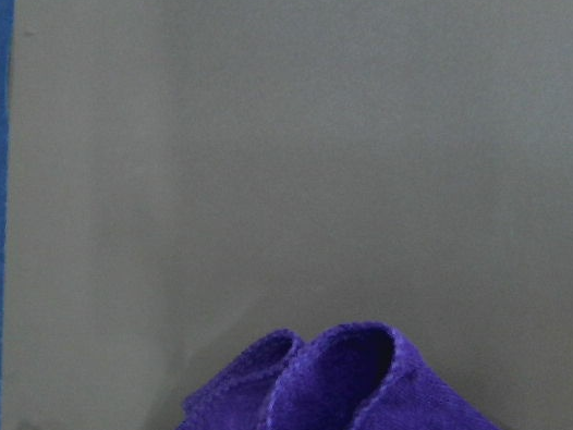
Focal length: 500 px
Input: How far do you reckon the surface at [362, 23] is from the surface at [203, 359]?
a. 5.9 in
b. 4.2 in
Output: a.
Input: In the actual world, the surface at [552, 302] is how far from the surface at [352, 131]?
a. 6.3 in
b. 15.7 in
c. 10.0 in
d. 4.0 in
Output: d.
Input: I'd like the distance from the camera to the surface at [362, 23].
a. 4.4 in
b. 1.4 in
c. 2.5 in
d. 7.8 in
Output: d.
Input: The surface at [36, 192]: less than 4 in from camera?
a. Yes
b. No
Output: b.
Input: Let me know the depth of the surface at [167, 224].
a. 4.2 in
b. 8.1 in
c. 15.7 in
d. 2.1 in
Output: b.
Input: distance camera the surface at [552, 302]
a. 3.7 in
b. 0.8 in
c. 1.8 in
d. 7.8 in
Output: d.
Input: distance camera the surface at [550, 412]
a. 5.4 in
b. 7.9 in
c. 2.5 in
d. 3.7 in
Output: b.
